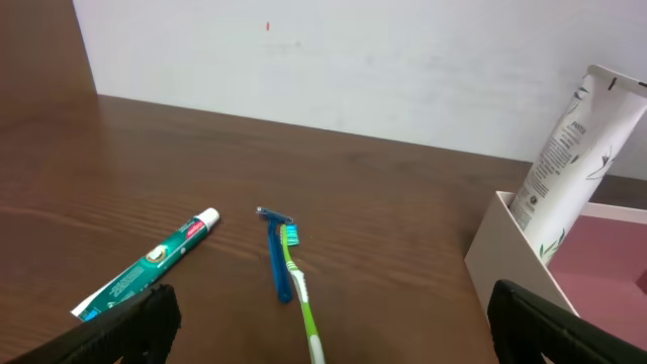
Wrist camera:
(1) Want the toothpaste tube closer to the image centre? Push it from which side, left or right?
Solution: Left.
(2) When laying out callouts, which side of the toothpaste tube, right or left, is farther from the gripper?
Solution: Left.
